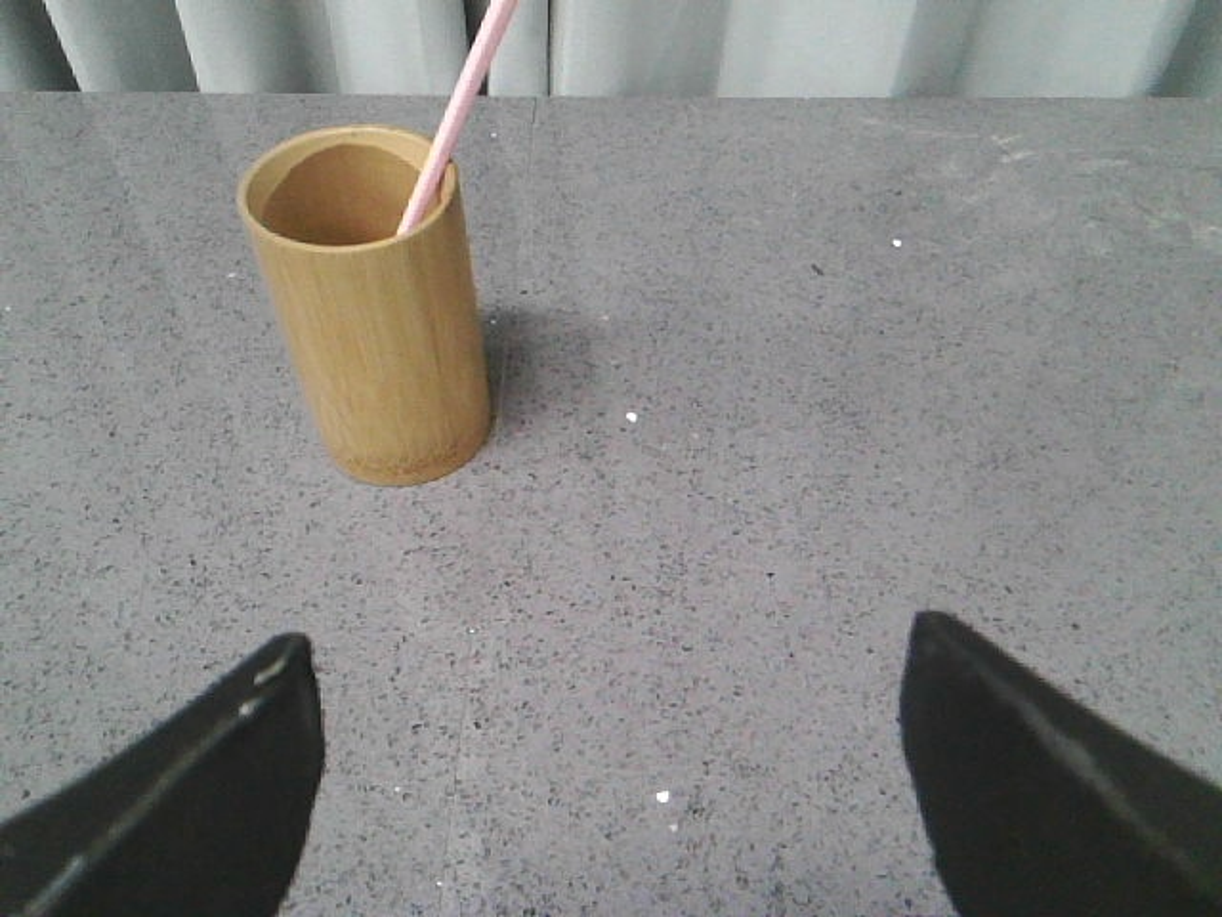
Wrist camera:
depth at the pale pink chopstick (cm): 33.7
width across the bamboo cup (cm): 7.3
the bamboo cup overall length (cm): 14.6
the bamboo cup distance from lens (cm): 33.1
